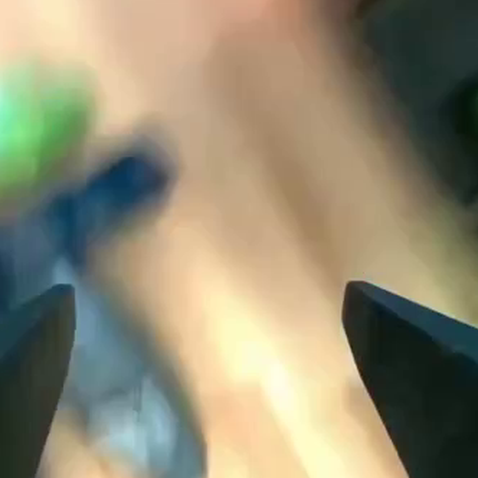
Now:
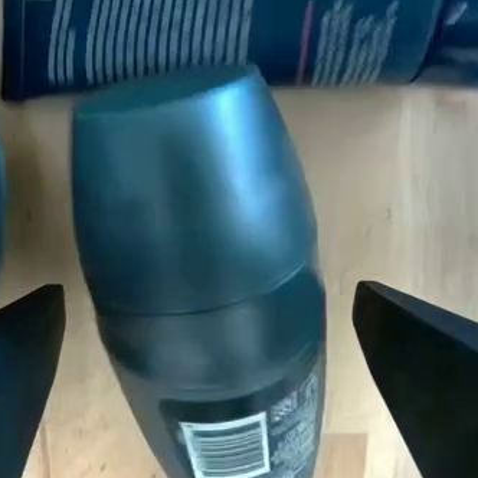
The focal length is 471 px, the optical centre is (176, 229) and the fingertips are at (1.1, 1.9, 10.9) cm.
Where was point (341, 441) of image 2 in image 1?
[243, 402]
